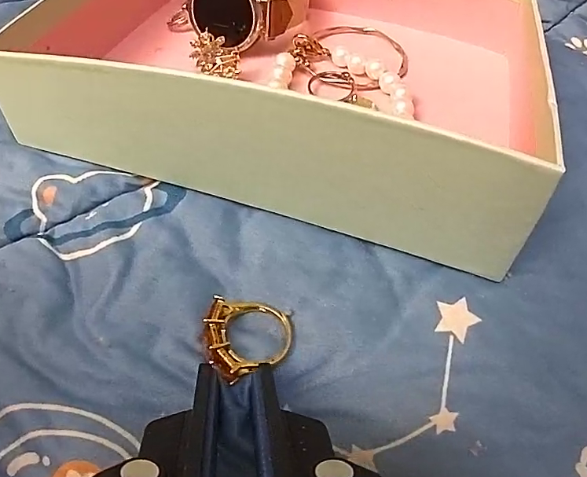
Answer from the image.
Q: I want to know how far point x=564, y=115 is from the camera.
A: 0.197 m.
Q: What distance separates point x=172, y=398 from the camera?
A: 0.120 m.
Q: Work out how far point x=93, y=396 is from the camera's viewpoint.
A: 0.118 m.
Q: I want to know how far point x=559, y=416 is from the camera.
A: 0.115 m.
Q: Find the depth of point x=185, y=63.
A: 0.217 m.
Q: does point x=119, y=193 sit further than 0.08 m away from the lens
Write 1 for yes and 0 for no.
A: 1
